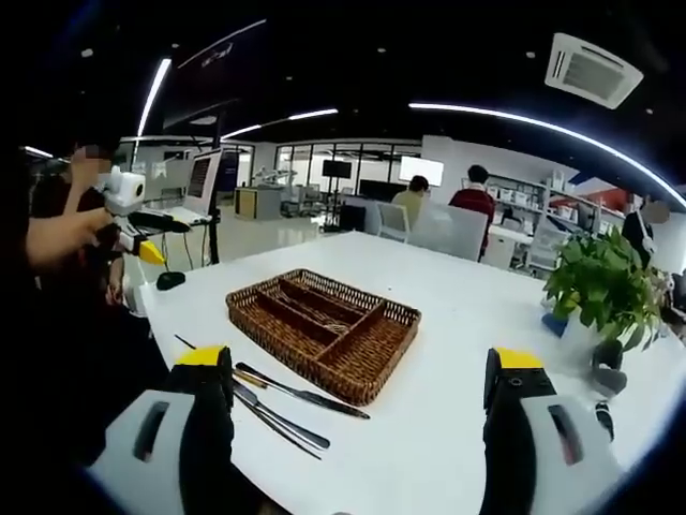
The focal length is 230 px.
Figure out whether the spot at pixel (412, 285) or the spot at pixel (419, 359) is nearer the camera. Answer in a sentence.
Weighing the spot at pixel (419, 359) against the spot at pixel (412, 285) for camera distance, the nearer is the spot at pixel (419, 359).
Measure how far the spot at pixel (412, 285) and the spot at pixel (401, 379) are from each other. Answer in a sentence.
The distance of the spot at pixel (412, 285) from the spot at pixel (401, 379) is about 0.41 m.
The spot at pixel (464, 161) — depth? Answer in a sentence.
In camera coordinates, the spot at pixel (464, 161) has a depth of 3.96 m.
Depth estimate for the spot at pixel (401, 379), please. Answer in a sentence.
In this image, the depth of the spot at pixel (401, 379) is roughly 0.34 m.
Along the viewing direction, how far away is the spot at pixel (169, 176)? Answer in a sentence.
From the lens, the spot at pixel (169, 176) is about 4.07 m away.
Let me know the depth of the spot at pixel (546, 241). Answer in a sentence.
The spot at pixel (546, 241) appears at a camera distance of 1.81 m.
